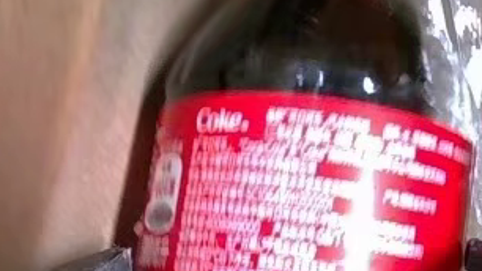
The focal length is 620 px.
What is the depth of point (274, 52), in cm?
9.5
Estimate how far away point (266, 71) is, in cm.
9.4
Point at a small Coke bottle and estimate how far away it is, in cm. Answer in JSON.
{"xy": [290, 257], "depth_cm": 8.9}
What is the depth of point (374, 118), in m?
0.091
